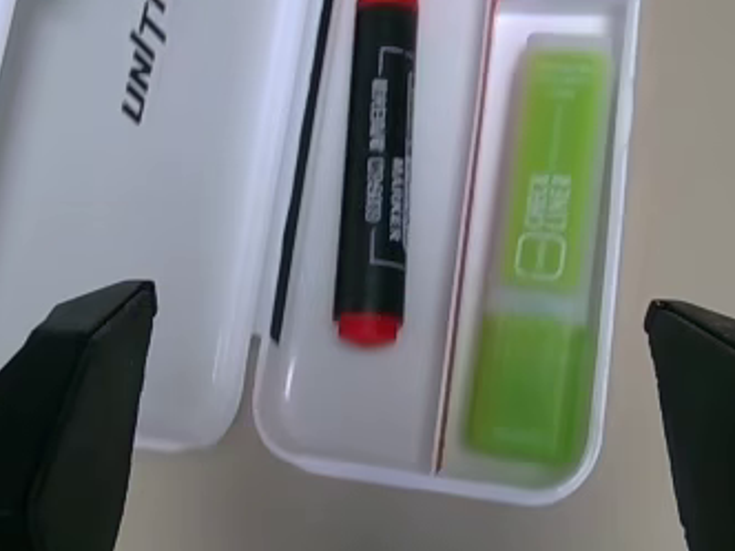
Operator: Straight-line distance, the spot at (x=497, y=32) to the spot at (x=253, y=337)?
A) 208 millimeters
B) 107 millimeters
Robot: B
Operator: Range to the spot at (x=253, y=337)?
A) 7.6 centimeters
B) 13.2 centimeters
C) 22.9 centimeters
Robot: C
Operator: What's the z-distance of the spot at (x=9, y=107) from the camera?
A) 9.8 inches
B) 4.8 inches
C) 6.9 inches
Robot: C
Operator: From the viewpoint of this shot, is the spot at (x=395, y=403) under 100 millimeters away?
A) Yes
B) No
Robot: B
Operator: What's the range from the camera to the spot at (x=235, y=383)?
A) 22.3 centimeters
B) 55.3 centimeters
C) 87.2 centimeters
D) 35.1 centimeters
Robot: A
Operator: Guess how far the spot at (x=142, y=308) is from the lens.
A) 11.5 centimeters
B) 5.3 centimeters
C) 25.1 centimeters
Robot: A
